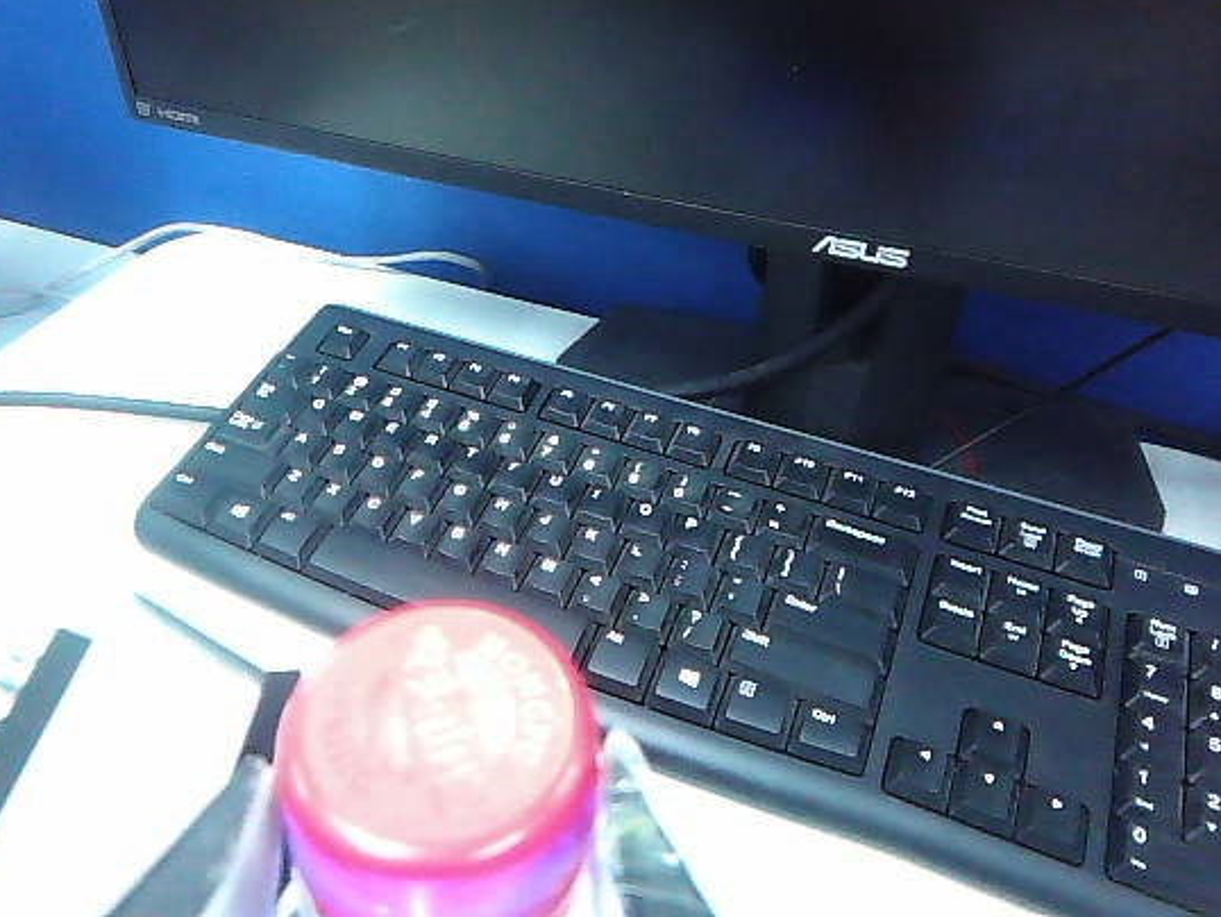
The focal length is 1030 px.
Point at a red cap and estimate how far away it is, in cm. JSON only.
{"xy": [436, 752], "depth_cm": 9.1}
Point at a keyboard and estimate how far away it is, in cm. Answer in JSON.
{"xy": [972, 677], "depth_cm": 34.5}
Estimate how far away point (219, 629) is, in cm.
39.1
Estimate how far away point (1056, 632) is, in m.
0.354
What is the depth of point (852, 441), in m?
0.433
